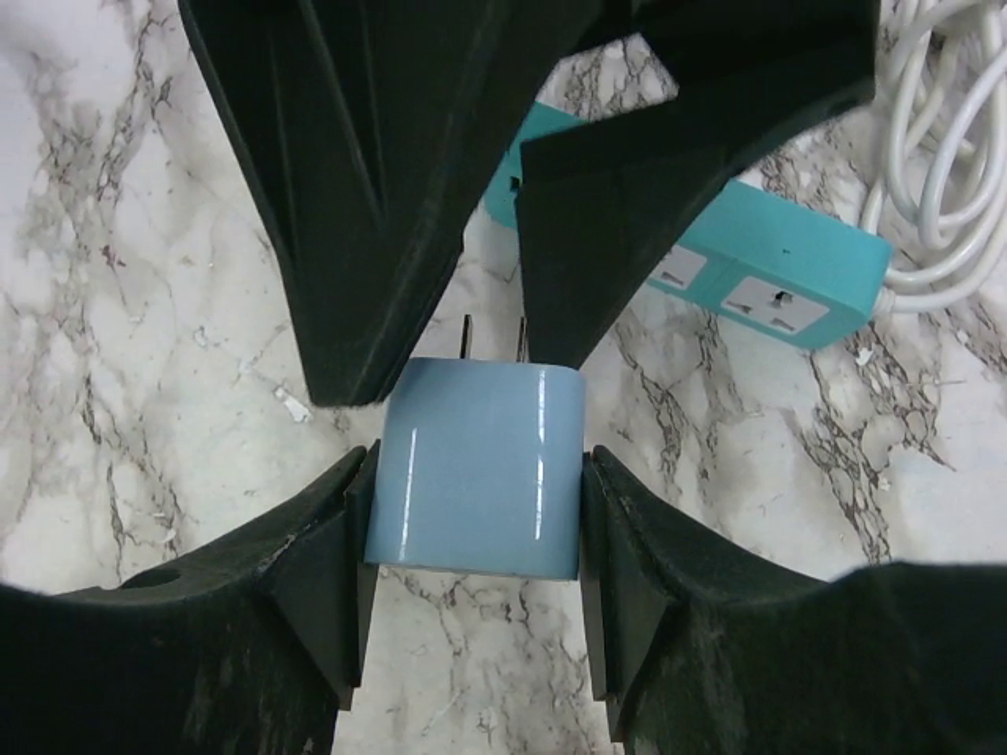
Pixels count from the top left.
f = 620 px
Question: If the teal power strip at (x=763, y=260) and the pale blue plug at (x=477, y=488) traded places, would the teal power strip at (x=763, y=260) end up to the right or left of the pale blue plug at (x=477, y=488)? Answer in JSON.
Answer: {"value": "left"}

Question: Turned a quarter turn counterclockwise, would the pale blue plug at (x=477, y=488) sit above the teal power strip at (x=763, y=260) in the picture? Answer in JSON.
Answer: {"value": "no"}

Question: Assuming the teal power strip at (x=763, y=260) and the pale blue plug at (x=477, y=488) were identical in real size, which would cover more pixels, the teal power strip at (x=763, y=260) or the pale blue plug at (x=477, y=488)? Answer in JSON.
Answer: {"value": "the pale blue plug"}

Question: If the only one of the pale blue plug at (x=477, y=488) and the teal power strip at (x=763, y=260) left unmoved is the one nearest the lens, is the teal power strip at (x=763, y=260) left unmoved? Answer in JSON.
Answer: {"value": "no"}

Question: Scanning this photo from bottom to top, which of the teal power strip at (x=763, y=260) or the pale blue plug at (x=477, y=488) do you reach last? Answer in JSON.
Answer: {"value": "the teal power strip"}

